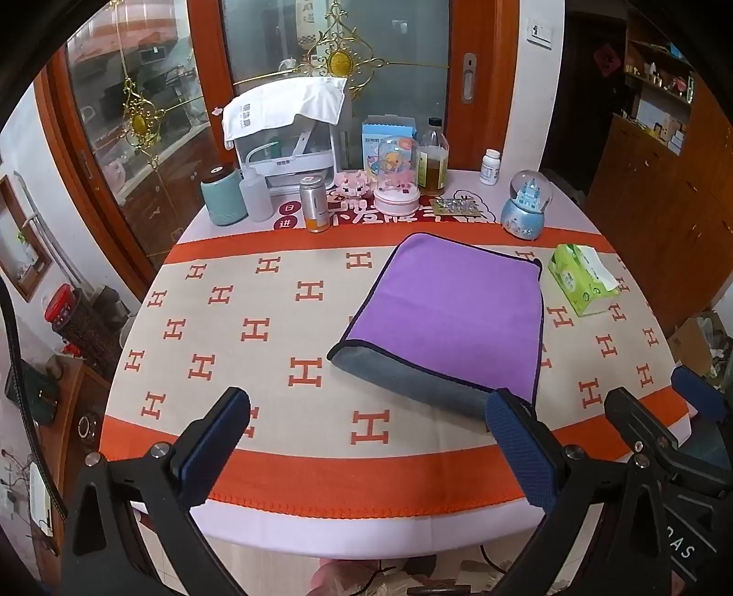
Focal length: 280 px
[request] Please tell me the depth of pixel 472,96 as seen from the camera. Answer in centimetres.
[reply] 59
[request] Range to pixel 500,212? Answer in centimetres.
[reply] 61
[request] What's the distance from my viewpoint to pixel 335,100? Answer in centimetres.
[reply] 49
